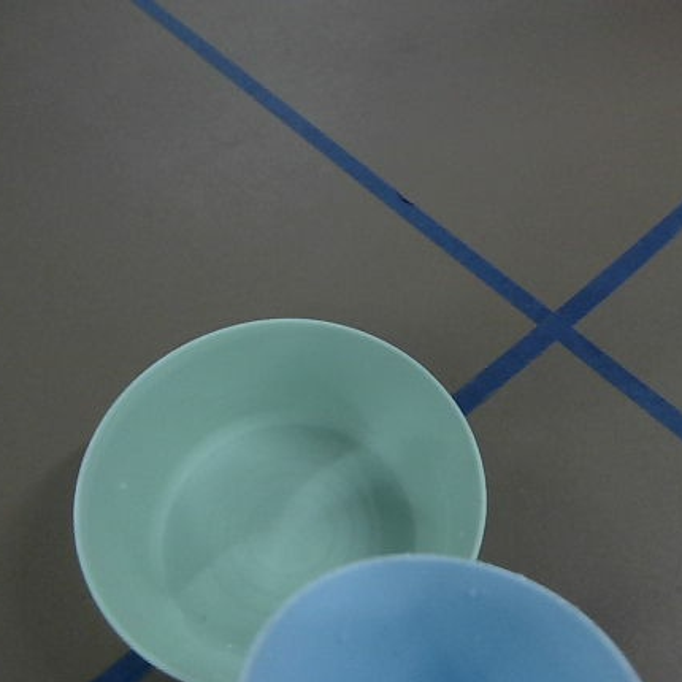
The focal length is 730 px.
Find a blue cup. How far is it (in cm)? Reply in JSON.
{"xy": [406, 657], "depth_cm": 15.9}
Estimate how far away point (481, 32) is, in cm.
41.6
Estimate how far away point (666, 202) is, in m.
0.346
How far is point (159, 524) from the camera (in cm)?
24.9
